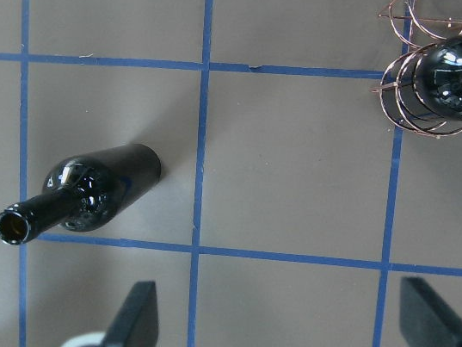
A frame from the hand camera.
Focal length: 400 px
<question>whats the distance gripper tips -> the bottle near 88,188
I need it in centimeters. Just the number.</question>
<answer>25</answer>
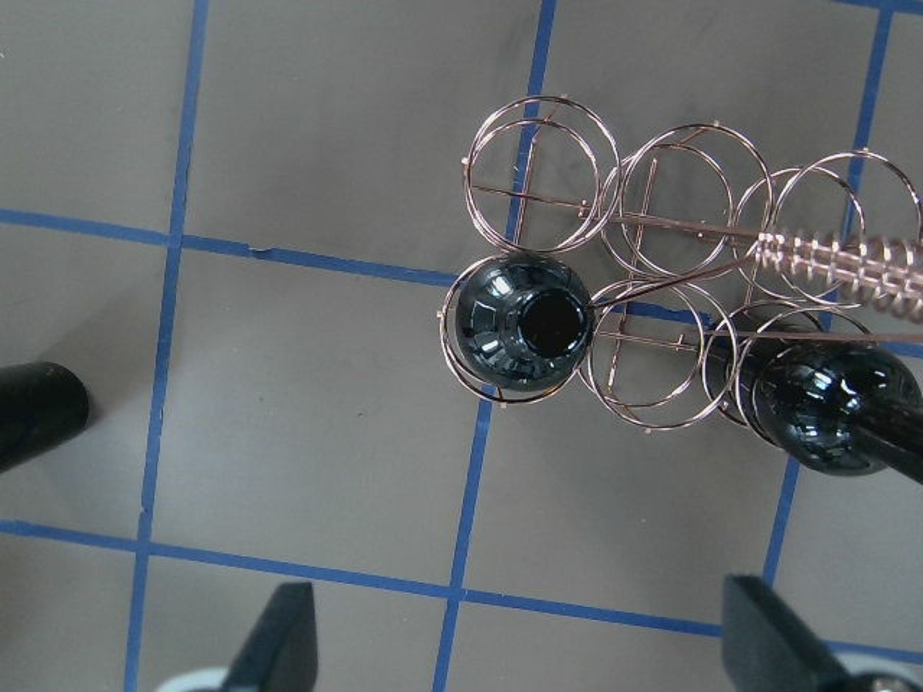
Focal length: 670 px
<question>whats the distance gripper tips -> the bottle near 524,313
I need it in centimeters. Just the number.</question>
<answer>11</answer>
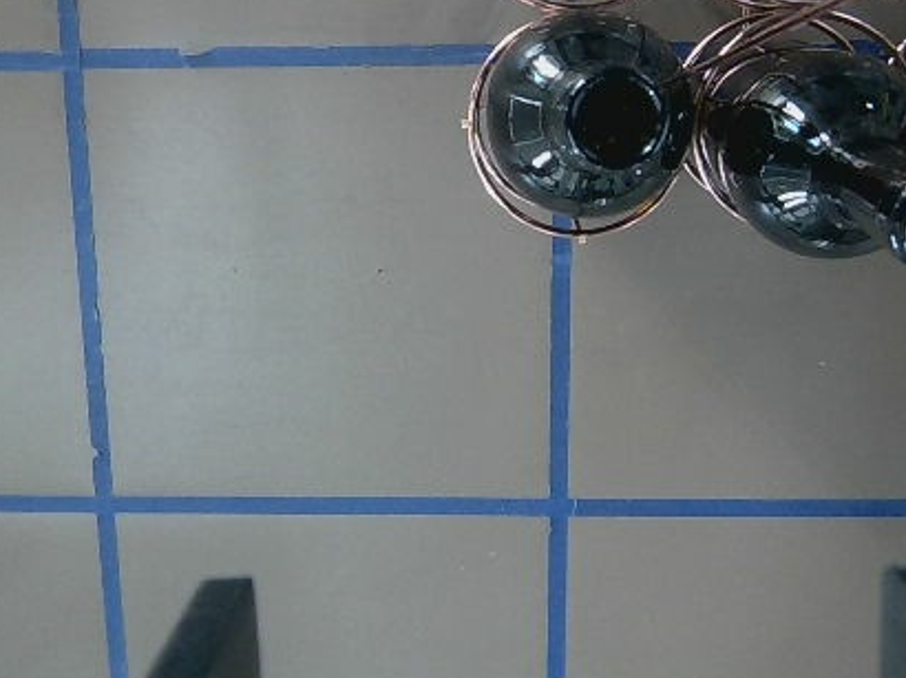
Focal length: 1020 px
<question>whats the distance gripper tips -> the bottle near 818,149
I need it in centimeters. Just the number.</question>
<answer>20</answer>
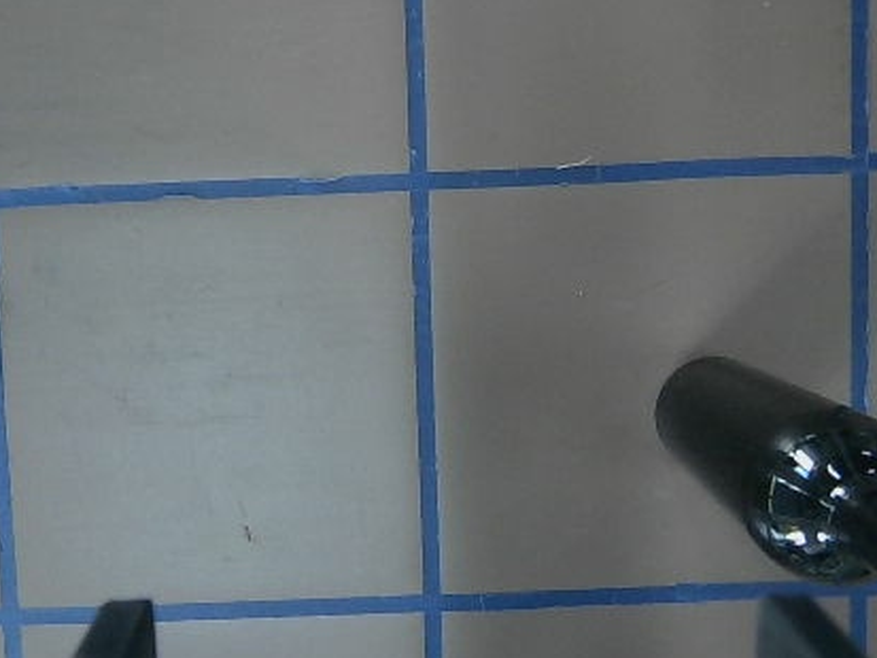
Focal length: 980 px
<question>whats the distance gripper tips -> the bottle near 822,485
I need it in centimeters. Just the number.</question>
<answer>27</answer>
